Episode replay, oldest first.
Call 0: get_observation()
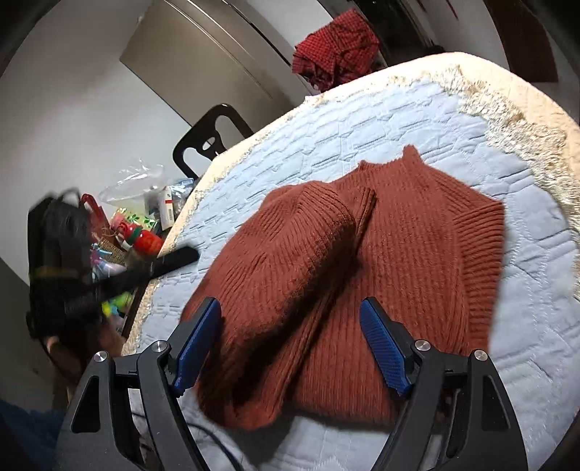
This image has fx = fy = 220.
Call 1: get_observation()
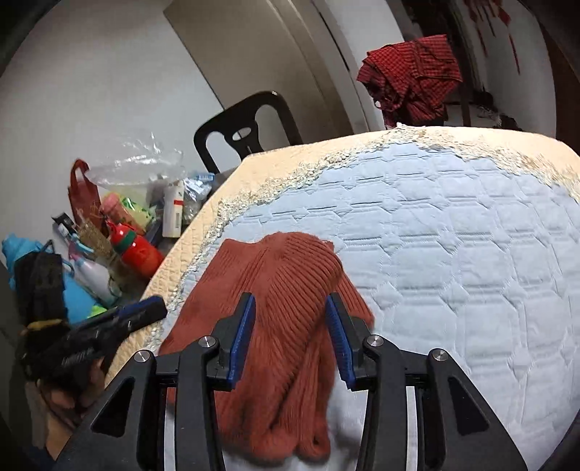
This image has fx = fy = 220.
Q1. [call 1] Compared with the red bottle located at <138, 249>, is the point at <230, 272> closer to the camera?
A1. yep

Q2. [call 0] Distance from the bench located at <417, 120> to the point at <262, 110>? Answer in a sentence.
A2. The segment joining the point at <262, 110> and the bench located at <417, 120> has a length of 41.7 inches.

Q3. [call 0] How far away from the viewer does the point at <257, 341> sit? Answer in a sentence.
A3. The depth at the point at <257, 341> is 4.3 inches.

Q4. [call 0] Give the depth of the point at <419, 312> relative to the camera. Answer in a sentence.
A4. The point at <419, 312> sits 3.8 inches from the camera.

